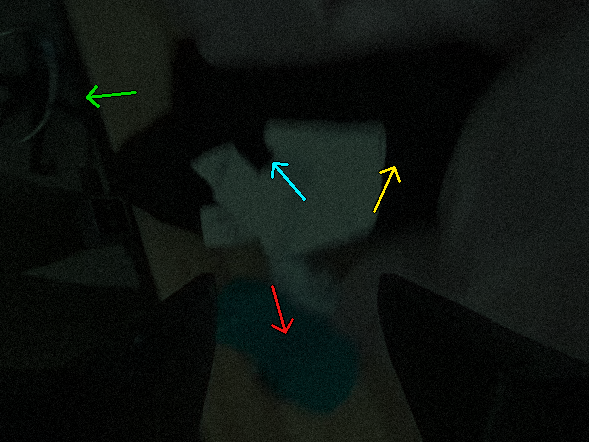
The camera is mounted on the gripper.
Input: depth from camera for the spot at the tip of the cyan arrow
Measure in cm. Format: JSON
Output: {"result_cm": 29.0}
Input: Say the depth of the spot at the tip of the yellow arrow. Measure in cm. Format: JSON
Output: {"result_cm": 25.0}
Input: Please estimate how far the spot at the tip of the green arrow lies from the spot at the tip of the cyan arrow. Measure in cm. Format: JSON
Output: {"result_cm": 30.4}
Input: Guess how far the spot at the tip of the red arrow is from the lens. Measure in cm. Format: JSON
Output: {"result_cm": 36.4}
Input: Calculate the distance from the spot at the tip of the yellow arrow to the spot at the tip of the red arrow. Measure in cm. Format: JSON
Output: {"result_cm": 18.9}
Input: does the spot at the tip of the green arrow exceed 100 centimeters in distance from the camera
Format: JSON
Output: {"result": false}
